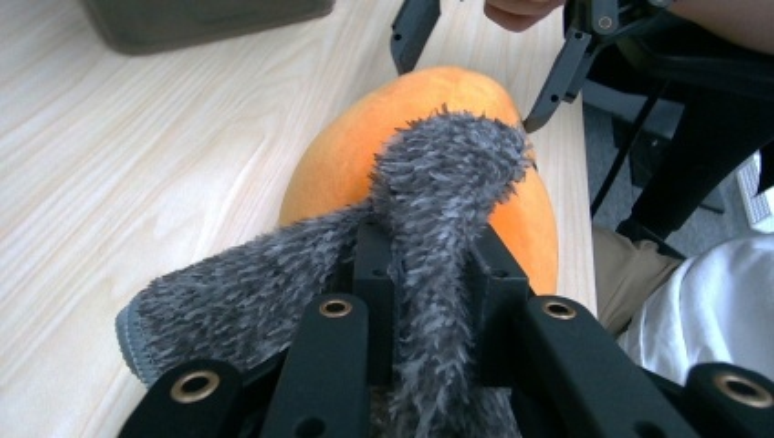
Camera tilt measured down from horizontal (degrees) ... 54 deg
